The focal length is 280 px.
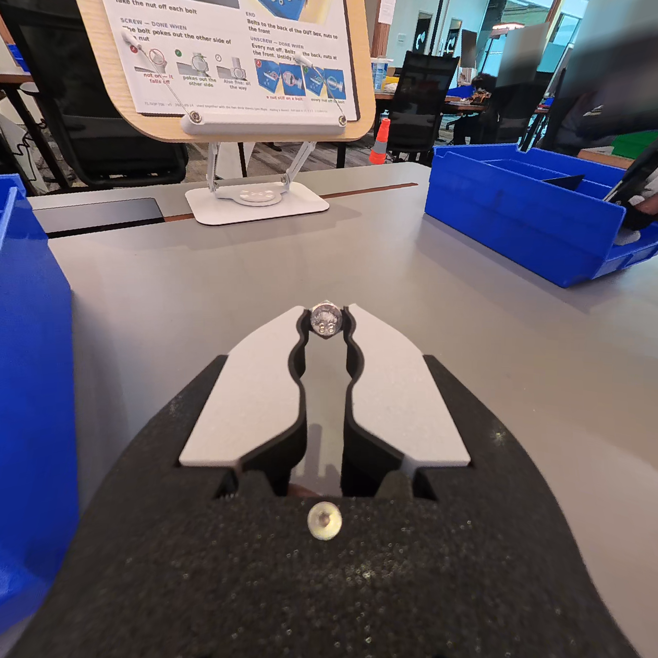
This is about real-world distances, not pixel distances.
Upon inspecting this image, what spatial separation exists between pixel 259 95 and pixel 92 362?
35.7 centimetres

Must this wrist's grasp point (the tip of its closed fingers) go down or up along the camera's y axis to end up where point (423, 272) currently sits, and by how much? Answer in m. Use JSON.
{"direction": "up", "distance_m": 0.064}

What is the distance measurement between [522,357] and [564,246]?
17.5cm

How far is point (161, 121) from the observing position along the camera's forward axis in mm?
308

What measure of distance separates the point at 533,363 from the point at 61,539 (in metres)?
0.34

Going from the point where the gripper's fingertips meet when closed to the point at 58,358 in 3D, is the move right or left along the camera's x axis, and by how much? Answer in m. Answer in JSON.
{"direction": "left", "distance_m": 0.182}

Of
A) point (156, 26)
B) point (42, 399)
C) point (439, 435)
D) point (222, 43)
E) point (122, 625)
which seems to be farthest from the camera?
point (222, 43)

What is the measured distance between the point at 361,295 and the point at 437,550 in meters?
0.28

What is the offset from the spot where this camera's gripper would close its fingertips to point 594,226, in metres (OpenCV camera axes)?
(0.285, -0.101, 0.152)

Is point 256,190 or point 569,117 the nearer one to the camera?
point 256,190

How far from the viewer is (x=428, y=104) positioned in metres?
2.39

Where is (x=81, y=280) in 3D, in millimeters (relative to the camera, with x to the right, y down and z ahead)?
(-266, -53, 298)

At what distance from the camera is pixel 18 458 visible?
4.26 inches

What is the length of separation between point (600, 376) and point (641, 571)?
0.15 m

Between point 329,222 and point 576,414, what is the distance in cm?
38.9

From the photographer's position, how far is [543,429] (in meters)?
0.20

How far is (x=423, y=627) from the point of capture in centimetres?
3.8

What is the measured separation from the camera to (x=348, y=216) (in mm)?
479

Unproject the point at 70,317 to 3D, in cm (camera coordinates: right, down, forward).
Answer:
(-23.4, -1.0, 25.1)

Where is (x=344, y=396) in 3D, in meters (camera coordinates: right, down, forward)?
(0.012, 0.052, 0.214)

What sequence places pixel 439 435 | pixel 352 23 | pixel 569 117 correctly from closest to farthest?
1. pixel 439 435
2. pixel 352 23
3. pixel 569 117

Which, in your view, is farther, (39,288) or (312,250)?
(312,250)

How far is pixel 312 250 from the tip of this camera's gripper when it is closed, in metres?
0.26

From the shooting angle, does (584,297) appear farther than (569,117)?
No

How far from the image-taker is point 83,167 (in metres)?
1.32

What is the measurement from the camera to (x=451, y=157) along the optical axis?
419 mm

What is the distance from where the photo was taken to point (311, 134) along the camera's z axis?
0.38 metres
